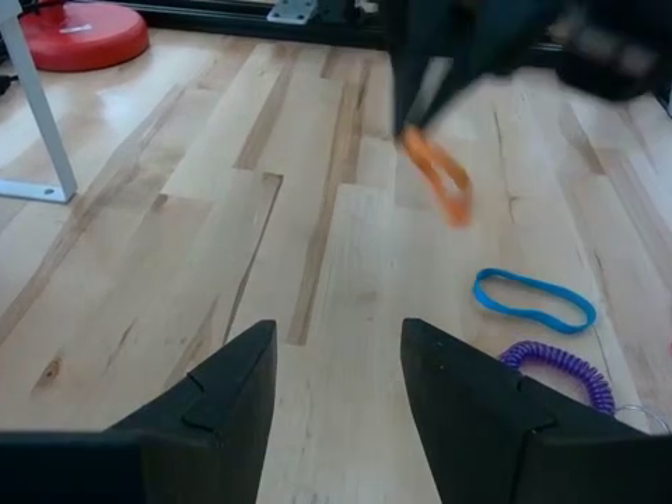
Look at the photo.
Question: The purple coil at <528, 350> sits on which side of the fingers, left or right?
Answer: Right

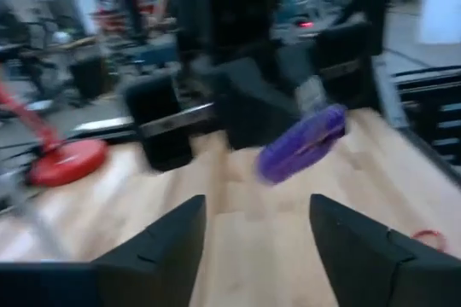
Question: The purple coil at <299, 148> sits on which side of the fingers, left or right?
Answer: Right

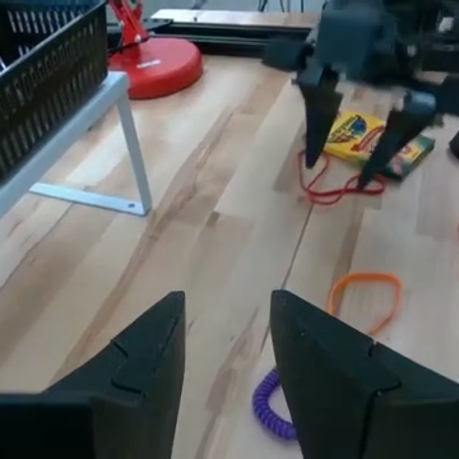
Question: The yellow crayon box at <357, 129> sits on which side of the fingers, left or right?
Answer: Right

